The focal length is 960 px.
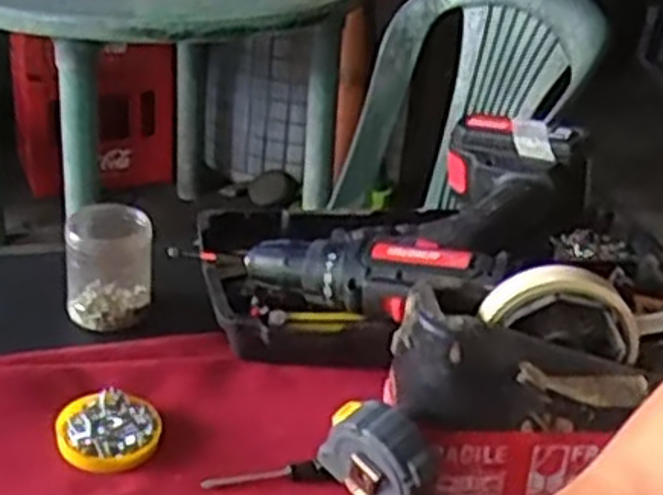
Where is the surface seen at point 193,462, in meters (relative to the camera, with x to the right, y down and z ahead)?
(-0.081, 0.127, 0.559)

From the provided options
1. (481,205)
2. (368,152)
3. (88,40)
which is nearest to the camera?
(481,205)

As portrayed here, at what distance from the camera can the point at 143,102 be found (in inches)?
97.98

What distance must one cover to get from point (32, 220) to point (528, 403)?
218.0cm

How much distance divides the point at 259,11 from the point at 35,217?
1.167 meters

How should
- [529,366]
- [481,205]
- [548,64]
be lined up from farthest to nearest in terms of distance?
[548,64]
[481,205]
[529,366]

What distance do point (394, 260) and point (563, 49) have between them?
0.838 meters

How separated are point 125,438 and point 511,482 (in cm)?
22.7

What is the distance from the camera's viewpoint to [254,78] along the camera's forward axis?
2507mm

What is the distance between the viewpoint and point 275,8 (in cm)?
165.4

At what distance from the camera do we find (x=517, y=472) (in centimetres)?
55.4

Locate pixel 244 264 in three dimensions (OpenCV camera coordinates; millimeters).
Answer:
(-65, 13, 702)

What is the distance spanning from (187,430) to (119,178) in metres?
2.064

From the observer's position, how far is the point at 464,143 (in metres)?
0.735

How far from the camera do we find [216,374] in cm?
63.6

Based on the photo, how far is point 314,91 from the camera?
205.8 centimetres

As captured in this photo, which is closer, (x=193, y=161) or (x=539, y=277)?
(x=539, y=277)

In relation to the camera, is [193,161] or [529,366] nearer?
[529,366]

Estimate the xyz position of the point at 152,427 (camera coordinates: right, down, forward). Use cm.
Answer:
(-10.8, 10.9, 57.0)

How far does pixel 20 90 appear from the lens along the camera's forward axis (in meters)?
2.285

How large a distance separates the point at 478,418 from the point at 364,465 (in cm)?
7.1

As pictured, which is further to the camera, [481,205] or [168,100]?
[168,100]

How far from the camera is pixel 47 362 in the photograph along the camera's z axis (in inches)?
24.10
